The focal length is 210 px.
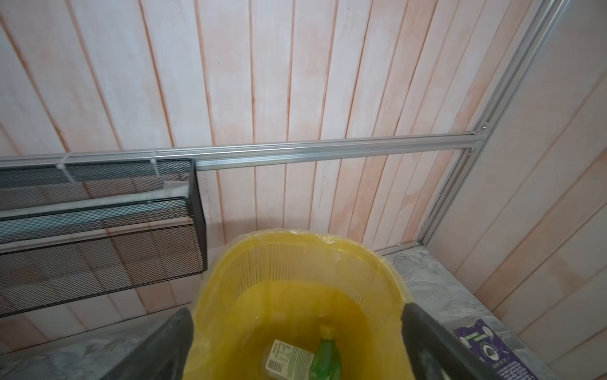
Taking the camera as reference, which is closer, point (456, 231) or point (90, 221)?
point (90, 221)

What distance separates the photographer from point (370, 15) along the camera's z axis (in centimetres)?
37.4

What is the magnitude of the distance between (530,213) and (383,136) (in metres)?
0.42

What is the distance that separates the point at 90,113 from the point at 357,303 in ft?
1.61

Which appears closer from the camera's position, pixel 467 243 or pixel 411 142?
pixel 411 142

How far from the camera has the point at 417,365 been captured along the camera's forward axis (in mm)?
84

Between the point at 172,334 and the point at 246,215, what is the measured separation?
428 millimetres

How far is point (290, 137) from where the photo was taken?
44.0 centimetres

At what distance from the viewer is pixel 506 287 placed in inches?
23.84

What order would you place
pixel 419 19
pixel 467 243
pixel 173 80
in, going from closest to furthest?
1. pixel 173 80
2. pixel 419 19
3. pixel 467 243

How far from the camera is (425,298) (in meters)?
0.61

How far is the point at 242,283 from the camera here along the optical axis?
337 millimetres

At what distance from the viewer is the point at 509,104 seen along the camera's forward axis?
543 millimetres

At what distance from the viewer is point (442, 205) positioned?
0.72 metres

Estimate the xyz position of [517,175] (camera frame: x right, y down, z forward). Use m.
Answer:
(0.571, -0.049, 0.550)

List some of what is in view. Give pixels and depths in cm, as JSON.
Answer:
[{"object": "green bottle", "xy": [325, 361], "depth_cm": 39.3}]

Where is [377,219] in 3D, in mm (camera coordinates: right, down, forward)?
(257, 71, 684)

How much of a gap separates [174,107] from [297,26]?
0.23m
